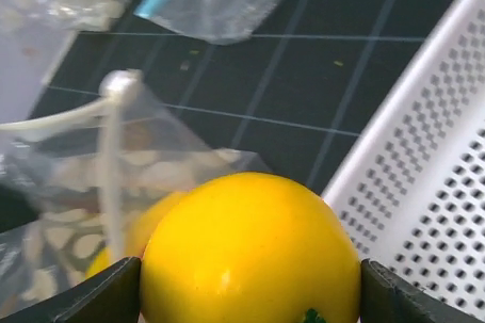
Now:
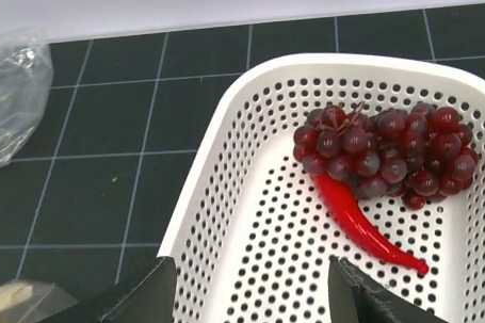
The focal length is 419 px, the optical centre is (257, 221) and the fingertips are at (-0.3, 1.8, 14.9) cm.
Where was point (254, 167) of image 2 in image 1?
out of view
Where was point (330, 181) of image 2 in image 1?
out of view
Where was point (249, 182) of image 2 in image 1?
out of view
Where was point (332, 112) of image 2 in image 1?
out of view
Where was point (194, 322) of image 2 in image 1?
[383, 220]
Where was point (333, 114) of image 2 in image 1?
out of view
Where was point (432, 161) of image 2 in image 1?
out of view
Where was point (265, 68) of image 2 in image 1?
out of view
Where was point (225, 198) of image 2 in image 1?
[455, 95]
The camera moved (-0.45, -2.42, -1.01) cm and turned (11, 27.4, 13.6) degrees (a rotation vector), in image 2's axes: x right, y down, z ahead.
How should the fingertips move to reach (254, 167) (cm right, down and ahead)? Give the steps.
In image 1: out of view, so can't triangulate
Estimated depth ≈ 40.8 cm
Right of the camera = (x - centre x) · depth / focal length = (254 - 257) · 40.8 / 419 = -0.3 cm
Down from the camera = (y - centre y) · depth / focal length = (167 - 221) · 40.8 / 419 = -5.3 cm
From the fingertips = (right, down, depth) - fingertips = (-0.3, -5.3, 40.8) - (-0.3, 1.8, 14.9) = (0.0, -7.1, 25.9) cm
Between the fingers? no
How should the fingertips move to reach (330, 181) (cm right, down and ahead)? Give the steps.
In image 1: out of view, so can't triangulate
Estimated depth ≈ 35.9 cm
Right of the camera = (x - centre x) · depth / focal length = (330 - 257) · 35.9 / 419 = 6.3 cm
Down from the camera = (y - centre y) · depth / focal length = (181 - 221) · 35.9 / 419 = -3.4 cm
From the fingertips = (right, down, depth) - fingertips = (6.3, -3.4, 35.9) - (-0.3, 1.8, 14.9) = (6.6, -5.2, 21.0) cm
Between the fingers? no
